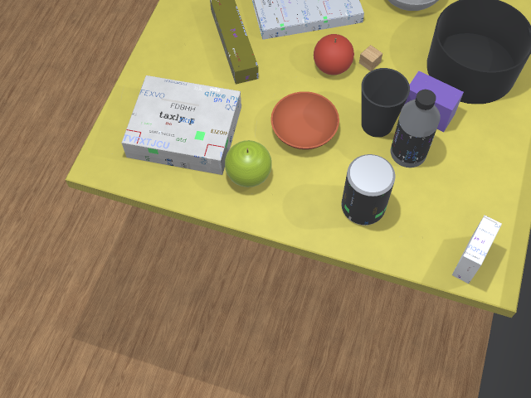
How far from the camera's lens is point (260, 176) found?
1159mm

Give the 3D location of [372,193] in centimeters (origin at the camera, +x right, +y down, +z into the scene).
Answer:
(16.3, -0.8, 107.5)

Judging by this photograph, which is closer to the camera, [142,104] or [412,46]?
[142,104]

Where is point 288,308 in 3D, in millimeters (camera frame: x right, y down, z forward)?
(66, 317, 2063)

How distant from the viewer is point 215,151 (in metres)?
1.182

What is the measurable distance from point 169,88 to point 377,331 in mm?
1086

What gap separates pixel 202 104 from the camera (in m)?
1.226

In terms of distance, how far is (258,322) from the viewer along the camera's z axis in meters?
2.044

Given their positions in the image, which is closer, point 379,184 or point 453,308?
point 379,184

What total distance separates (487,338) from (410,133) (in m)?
1.088

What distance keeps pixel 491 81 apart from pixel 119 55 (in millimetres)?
1595

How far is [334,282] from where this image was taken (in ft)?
6.885

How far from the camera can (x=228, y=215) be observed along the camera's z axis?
1.181 metres

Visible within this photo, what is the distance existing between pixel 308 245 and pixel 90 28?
171.4 centimetres

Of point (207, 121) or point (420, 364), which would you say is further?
point (420, 364)

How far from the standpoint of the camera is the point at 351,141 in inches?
49.09

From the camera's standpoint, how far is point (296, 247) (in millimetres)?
1155
